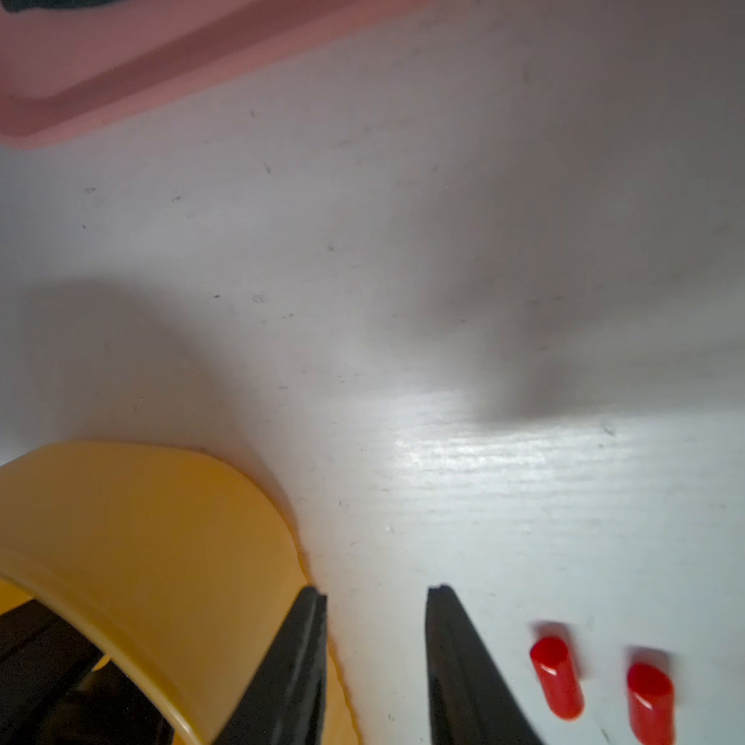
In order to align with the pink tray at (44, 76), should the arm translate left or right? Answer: Looks like left.
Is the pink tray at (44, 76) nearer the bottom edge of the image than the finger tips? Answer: No.
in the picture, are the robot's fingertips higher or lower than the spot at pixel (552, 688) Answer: In the picture, the robot's fingertips appear higher than the spot at pixel (552, 688).
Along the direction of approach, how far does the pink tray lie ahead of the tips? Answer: 3 inches.
